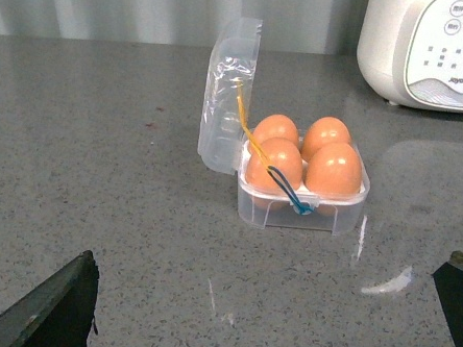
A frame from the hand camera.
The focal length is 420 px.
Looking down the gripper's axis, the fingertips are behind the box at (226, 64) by 20 centimetres.
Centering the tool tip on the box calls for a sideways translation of 1 centimetre to the left.
